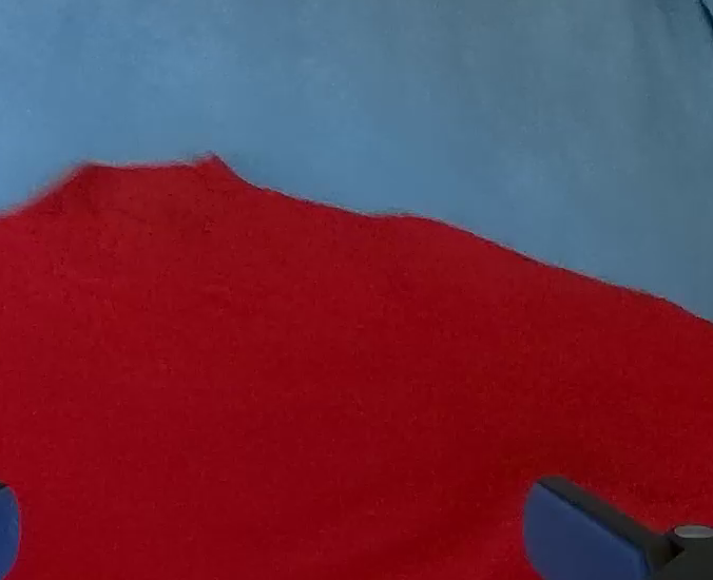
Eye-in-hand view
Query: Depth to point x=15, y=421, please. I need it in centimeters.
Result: 38.7 cm
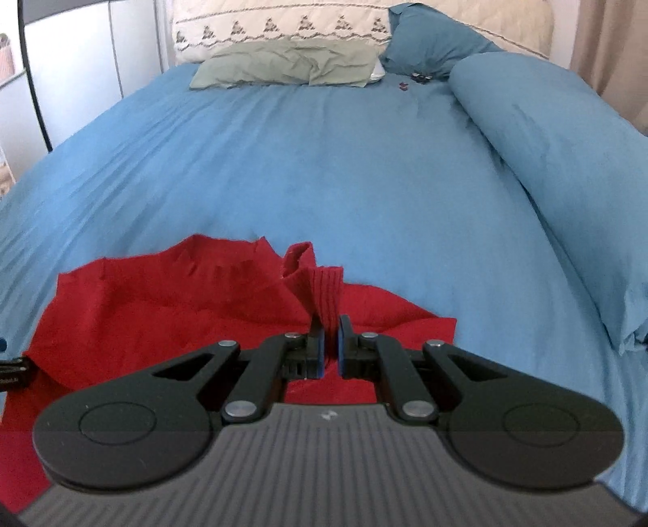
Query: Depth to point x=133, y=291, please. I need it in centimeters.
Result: 27.5 cm
